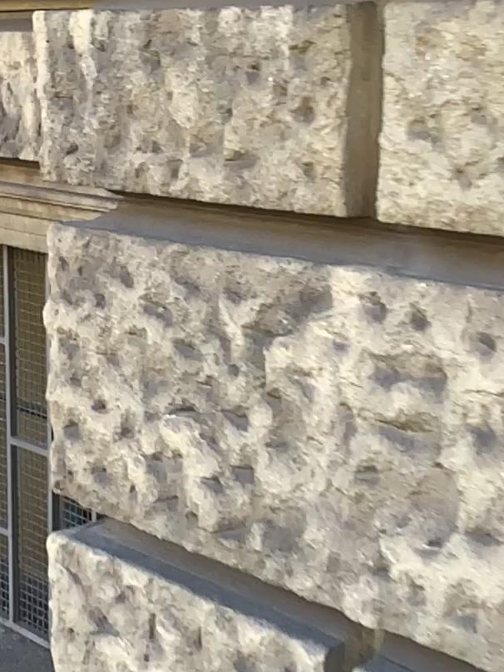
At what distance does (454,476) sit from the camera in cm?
151

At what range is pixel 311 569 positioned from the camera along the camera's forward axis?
1.71m

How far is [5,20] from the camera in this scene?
8.81ft

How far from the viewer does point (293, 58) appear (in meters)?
1.65

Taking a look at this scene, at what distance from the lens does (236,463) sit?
1806 millimetres

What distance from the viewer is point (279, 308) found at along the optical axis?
171 cm

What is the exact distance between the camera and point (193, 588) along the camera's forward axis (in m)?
1.94

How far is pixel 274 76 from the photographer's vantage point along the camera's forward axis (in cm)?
168
